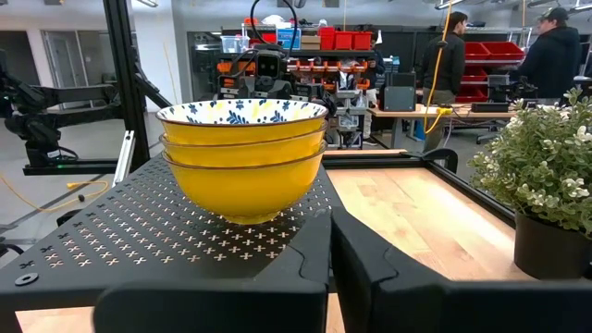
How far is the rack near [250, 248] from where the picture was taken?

0.20 m

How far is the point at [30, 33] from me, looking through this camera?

4.17 m

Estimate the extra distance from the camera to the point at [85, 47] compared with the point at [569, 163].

4.00 m

